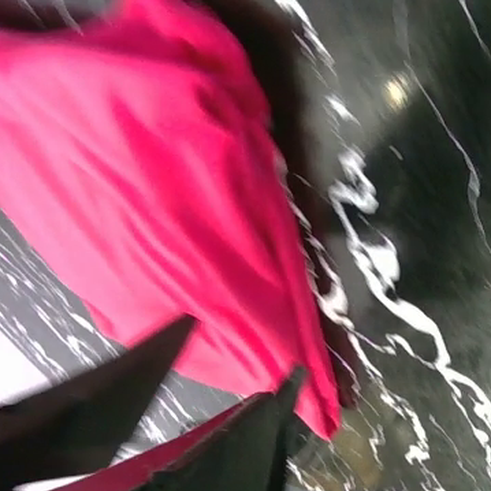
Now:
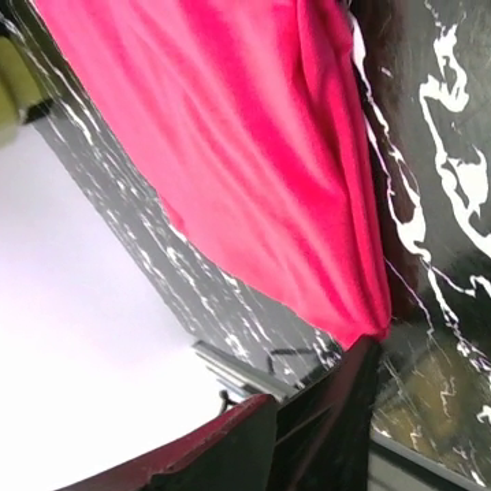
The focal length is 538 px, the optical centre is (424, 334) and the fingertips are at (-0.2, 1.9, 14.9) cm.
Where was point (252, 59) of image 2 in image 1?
[192, 177]
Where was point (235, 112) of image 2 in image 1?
[174, 220]
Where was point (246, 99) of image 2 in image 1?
[185, 207]
